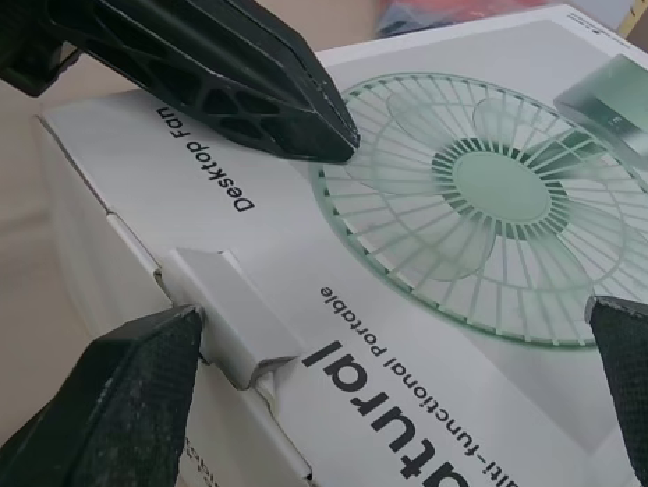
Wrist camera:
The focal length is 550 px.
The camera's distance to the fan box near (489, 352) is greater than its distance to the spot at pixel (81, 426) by five centimetres.
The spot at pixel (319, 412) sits ten centimetres from the camera.
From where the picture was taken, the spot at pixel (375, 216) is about fourteen centimetres away.
